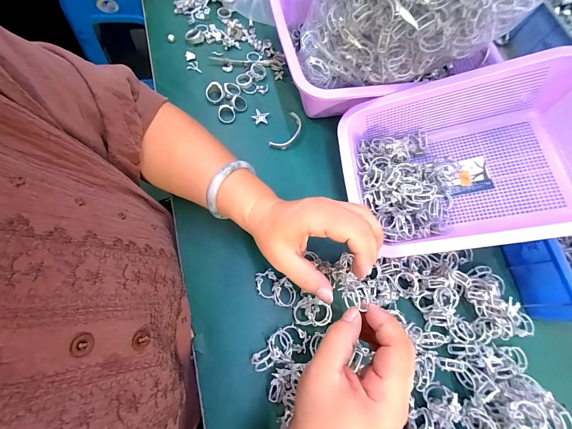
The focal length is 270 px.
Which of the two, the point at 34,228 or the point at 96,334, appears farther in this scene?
the point at 96,334

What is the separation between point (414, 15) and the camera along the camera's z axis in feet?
0.841

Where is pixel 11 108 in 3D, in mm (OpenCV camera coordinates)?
(-159, -62, 158)

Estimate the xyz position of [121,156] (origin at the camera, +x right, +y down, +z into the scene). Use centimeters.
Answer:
(-15.1, -5.4, 24.9)

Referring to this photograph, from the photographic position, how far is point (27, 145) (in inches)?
6.69

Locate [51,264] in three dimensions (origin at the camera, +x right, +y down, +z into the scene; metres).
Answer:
(-0.142, 0.030, 0.164)

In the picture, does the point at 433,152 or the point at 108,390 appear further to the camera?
the point at 433,152

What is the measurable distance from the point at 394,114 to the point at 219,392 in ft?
1.228

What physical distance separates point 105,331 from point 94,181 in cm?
11.1

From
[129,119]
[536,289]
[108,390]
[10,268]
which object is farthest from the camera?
[536,289]

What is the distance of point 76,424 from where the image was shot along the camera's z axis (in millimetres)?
158

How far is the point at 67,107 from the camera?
0.204 m

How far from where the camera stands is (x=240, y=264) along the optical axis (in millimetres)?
325

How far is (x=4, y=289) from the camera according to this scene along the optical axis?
146 millimetres

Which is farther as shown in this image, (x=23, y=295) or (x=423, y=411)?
(x=423, y=411)

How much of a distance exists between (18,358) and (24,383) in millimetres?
14

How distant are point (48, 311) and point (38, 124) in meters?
0.116

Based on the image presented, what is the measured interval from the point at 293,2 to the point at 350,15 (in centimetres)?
18.0

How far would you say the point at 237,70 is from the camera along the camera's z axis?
0.405m

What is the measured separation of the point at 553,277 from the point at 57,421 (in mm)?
456

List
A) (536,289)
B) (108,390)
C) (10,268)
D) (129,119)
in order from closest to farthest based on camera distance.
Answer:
(10,268) → (108,390) → (129,119) → (536,289)

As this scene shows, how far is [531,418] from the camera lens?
251mm

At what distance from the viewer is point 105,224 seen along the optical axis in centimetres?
19.8
